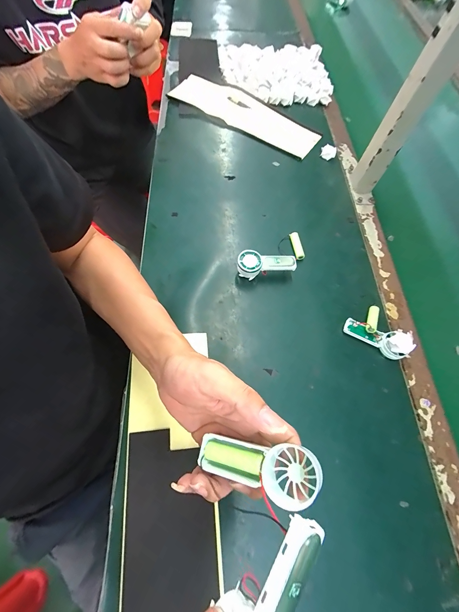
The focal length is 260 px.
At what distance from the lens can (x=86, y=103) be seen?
64.6 centimetres

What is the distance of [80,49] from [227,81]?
0.40 m

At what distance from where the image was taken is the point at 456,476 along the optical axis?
335mm

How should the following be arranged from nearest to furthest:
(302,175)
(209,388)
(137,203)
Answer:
(209,388)
(302,175)
(137,203)

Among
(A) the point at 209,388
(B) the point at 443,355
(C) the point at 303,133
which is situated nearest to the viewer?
(A) the point at 209,388

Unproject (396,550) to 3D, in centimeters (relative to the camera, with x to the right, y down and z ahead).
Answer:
(19.5, 28.4, 30.4)

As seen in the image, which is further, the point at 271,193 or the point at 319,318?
the point at 271,193

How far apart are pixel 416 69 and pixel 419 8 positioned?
106.3cm

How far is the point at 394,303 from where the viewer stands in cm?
43.4

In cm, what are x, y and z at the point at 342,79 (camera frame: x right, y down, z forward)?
(40.0, -80.1, 92.5)

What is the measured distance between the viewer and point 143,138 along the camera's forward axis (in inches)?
31.84

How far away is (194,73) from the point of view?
2.277ft

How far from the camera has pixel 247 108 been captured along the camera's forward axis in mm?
662

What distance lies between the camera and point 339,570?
11.86 inches

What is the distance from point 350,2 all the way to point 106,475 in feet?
6.21

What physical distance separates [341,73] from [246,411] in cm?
122.1

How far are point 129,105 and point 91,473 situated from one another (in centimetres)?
92.8

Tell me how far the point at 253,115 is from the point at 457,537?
2.843 ft

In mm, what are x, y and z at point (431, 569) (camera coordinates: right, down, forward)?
(230, 301, 298)

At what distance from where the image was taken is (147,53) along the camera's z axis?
0.48 meters

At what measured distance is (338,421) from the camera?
14.10 inches

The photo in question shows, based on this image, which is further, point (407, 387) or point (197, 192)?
point (197, 192)

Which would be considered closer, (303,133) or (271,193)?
(271,193)
